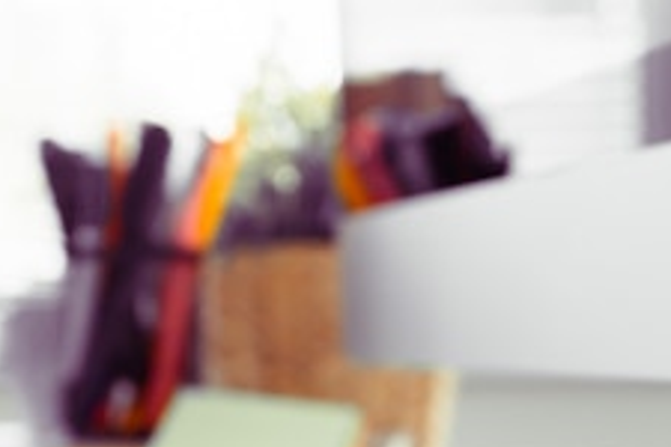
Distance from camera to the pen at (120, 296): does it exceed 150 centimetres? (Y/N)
N
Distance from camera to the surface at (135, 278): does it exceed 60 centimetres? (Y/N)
Y
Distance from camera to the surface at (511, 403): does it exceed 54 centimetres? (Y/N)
Y
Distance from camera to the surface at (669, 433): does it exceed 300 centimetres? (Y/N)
N
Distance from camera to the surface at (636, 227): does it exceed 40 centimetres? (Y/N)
Y
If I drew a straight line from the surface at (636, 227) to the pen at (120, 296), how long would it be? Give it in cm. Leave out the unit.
28.6
